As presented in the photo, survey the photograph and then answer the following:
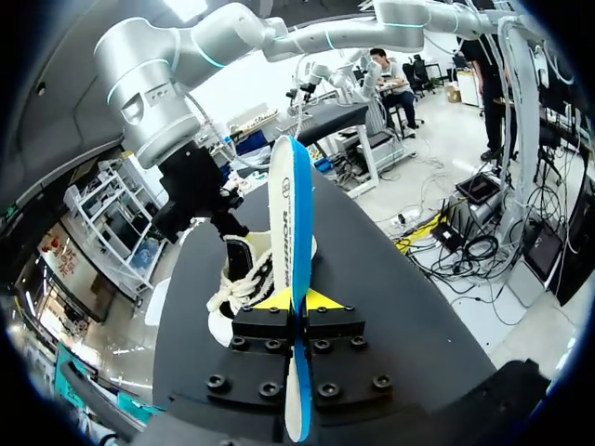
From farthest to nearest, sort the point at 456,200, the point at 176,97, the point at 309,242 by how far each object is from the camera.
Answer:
1. the point at 456,200
2. the point at 176,97
3. the point at 309,242

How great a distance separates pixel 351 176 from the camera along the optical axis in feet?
6.29

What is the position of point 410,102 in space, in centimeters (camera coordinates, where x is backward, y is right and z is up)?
(-195.9, 146.4, 153.4)

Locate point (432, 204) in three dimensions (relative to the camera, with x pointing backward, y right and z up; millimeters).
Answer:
(-1264, 1027, 107)

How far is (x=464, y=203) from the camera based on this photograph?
2.465ft

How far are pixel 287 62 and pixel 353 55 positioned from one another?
3247 millimetres

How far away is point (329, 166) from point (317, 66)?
125.8 cm

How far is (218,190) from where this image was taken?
0.24m

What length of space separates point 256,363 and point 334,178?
2.13 meters

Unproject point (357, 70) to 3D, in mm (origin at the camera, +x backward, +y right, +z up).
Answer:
(-1708, 664, 1705)

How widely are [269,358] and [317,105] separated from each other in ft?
7.97

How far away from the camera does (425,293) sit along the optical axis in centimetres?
23.7

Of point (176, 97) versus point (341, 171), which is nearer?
point (176, 97)

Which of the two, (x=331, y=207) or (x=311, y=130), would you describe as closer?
(x=331, y=207)

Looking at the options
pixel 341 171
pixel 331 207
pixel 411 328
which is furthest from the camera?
pixel 341 171

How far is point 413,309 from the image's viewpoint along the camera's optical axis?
23.0cm

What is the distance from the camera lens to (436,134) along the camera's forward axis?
1935mm

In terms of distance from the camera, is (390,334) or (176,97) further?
(390,334)

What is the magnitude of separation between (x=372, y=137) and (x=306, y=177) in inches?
77.46

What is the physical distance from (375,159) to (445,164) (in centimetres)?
75.8

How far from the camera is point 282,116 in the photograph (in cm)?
406.4

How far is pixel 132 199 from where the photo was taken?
250.8 centimetres

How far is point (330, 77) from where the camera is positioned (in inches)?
46.17
